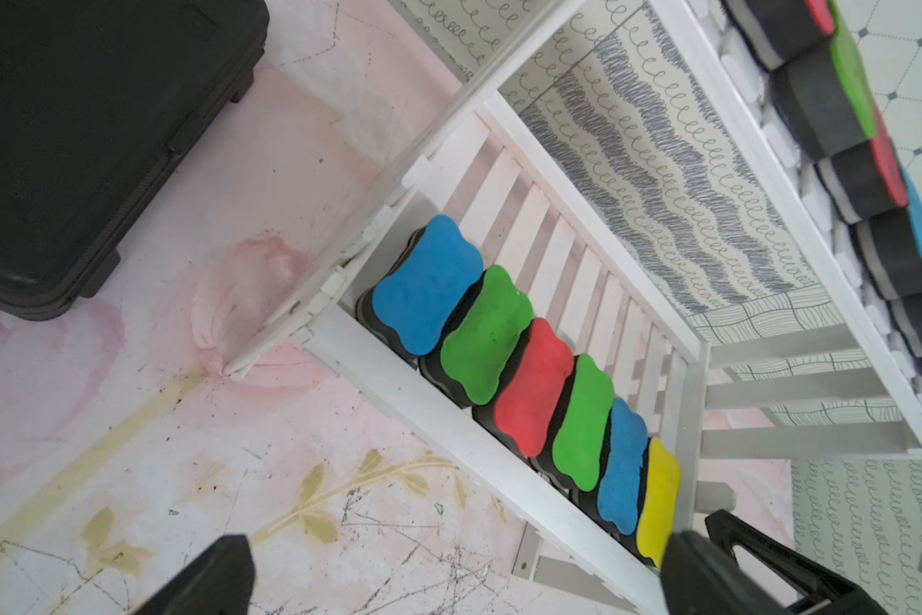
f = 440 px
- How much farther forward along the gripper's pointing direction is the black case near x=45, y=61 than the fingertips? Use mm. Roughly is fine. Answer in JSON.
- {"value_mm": 180}
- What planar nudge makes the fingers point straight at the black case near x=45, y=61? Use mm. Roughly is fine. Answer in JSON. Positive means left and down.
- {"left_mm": 202, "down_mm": -94}
